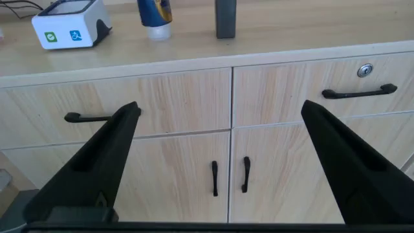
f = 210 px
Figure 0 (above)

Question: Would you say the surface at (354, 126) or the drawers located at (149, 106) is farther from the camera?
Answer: the surface at (354, 126)

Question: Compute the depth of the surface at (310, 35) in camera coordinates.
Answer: 0.356 metres

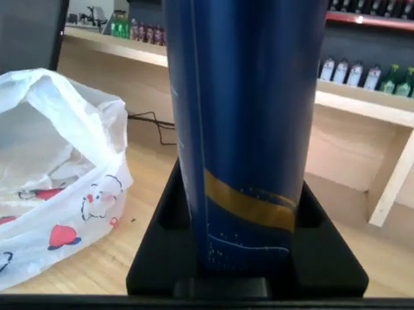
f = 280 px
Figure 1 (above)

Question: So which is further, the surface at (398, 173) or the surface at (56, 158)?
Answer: the surface at (56, 158)

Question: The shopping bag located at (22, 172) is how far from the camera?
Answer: 0.439 metres

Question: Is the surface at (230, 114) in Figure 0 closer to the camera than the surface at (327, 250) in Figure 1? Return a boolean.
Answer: false

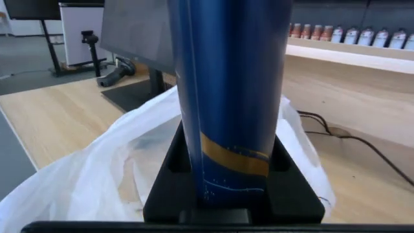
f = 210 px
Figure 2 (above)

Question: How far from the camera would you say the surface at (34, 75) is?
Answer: 3.316 metres

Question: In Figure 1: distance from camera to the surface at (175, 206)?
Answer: 0.089 metres

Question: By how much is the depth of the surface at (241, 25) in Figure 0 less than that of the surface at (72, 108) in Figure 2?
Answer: 0.138 metres

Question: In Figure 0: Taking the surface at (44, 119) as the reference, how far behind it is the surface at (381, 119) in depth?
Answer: 0.075 metres

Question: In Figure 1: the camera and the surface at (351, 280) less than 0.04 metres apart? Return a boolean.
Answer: false

